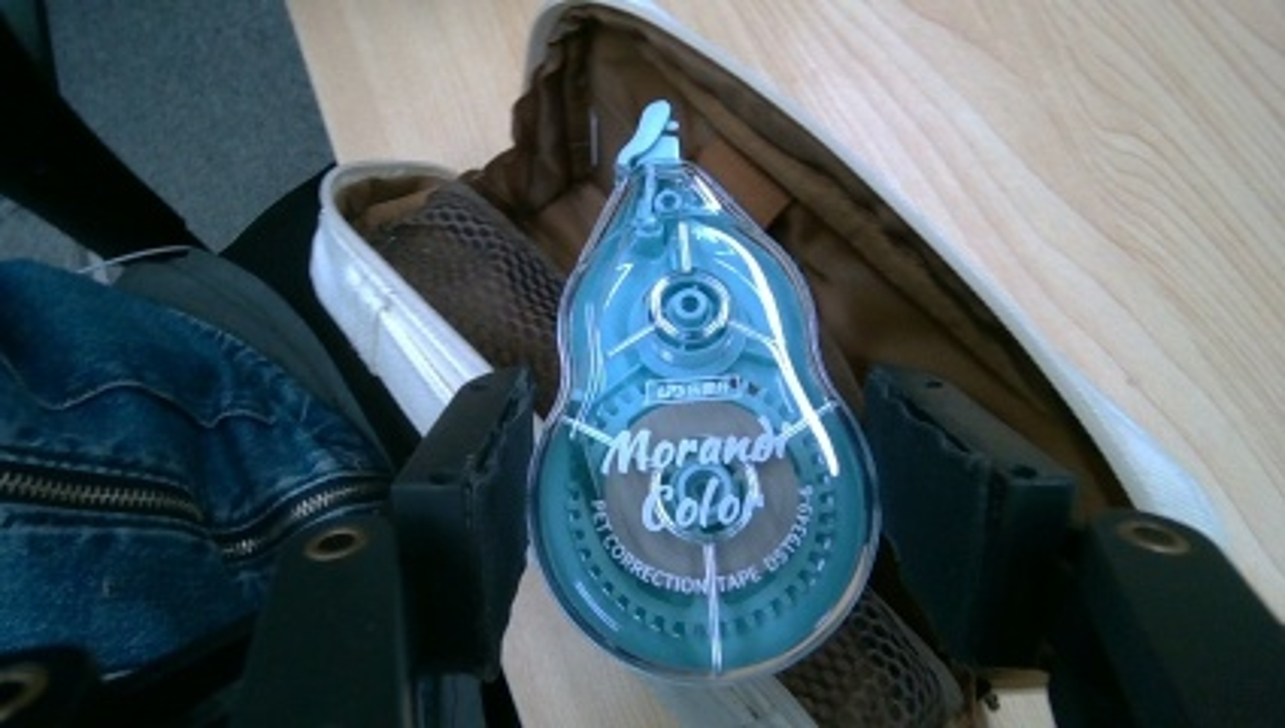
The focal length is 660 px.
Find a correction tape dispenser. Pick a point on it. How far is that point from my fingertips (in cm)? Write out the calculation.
Where the fingertips would meet: pixel (693, 414), depth ≈ 11.2 cm
Correction tape dispenser: pixel (707, 508), depth ≈ 8.9 cm
Forward = object depth - fingertip depth = 8.9 - 11.2 = -2.3 cm
Right of the fingertips ≈ 0.0 cm
Down from the fingertips ≈ 1.1 cm
Total distance = √(forward² + right² + down²) = √((-2.3)² + 0.0² + 1.1²) = 2.5 cm
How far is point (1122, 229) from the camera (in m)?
0.235
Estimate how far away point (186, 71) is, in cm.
113.3
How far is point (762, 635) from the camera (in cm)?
8.7
